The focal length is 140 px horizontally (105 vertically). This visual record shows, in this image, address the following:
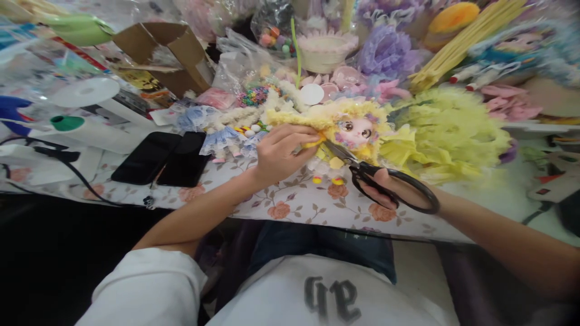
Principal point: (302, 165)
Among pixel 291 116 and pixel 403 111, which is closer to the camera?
pixel 291 116

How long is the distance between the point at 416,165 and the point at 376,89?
23.0 centimetres

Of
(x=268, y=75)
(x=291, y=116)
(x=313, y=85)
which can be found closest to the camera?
(x=291, y=116)

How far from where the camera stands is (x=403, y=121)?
0.317 meters

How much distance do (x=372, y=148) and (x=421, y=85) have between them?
0.254 meters

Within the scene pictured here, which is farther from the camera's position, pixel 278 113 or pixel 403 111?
pixel 403 111

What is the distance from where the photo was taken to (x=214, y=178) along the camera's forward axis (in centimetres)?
28.4

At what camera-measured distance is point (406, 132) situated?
26.8 centimetres

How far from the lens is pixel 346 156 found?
0.658 ft

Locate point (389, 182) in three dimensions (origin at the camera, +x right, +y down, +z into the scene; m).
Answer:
(0.099, 0.026, 0.162)

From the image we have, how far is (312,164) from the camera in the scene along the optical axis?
210mm

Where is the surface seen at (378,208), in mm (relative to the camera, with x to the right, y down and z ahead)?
(140, 106, 261)

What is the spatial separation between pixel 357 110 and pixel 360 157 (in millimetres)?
90

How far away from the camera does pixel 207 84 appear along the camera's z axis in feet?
1.124

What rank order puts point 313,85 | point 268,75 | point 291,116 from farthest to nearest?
point 268,75, point 313,85, point 291,116

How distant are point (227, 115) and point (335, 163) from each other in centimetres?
26.8

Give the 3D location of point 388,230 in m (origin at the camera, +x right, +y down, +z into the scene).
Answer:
(0.156, 0.158, 0.257)

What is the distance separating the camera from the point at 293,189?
27.3 centimetres

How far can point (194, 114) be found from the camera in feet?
0.955

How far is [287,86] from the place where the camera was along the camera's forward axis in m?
0.298

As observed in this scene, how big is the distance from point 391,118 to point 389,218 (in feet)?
0.932

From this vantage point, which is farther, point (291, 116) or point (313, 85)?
point (313, 85)

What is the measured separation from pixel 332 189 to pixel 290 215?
10.0cm
